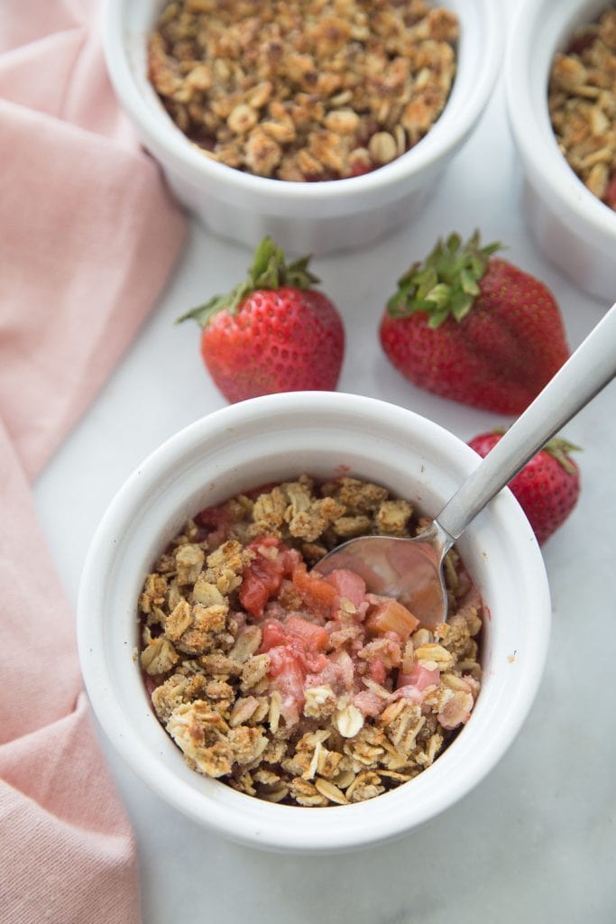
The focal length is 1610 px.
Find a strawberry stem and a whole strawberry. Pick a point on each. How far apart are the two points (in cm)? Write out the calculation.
Strawberry stem: pixel (257, 278), depth ≈ 36.0 cm
Whole strawberry: pixel (473, 328), depth ≈ 36.2 cm
Difference across the image ≈ 5.0 cm
Depth difference = 36.2 - 36.0 = 0.2 cm
Total distance = √(difference across the image² + depth difference²) = √(5.0² + 0.2²) = 5.0 cm
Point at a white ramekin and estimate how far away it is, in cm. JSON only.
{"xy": [273, 458], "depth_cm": 33.3}
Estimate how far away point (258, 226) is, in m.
0.378
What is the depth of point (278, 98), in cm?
37.5
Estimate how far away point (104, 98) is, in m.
0.391
